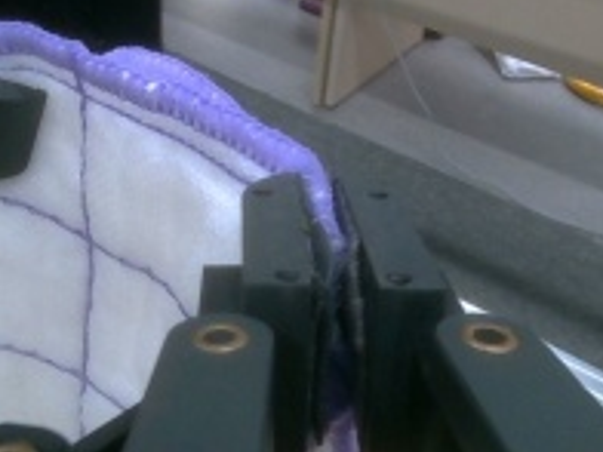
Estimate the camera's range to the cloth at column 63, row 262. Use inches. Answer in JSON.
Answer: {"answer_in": 6.1}
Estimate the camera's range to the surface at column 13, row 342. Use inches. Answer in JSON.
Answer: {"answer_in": 6.7}
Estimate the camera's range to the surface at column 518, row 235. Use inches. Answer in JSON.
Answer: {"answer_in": 61.7}
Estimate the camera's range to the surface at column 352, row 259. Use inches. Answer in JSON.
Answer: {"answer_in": 3.6}
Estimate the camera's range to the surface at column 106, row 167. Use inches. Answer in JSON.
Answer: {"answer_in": 5.3}
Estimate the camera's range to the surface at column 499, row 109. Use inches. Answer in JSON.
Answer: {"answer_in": 77.0}
